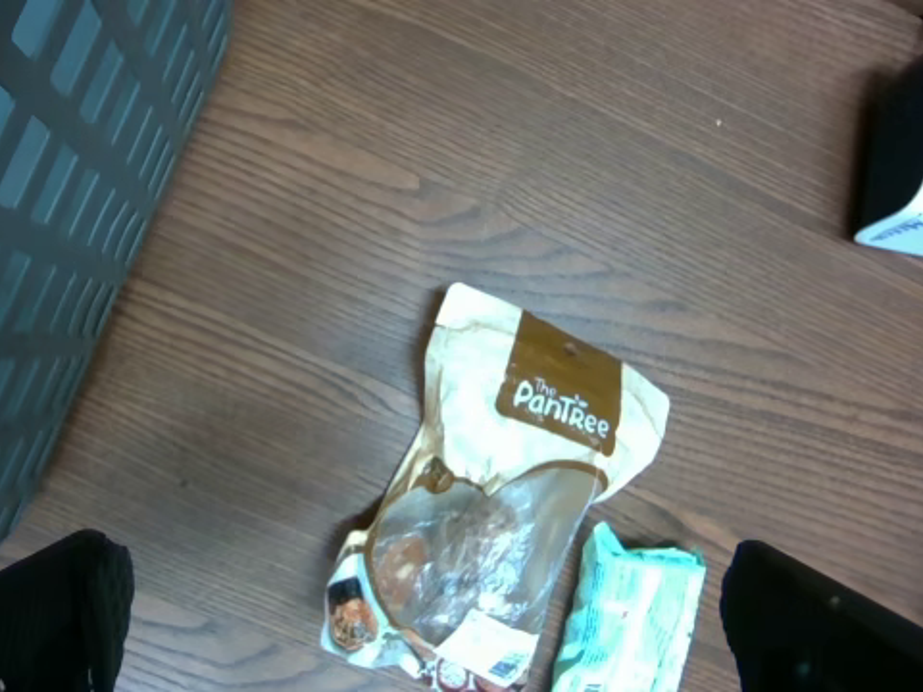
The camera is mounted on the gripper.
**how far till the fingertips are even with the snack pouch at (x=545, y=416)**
0.211 m

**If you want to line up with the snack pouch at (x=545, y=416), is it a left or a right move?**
right

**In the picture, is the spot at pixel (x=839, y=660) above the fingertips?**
no

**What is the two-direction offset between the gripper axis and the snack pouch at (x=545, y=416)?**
right: 0.066 m; down: 0.106 m

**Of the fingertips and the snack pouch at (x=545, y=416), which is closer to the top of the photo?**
the snack pouch at (x=545, y=416)

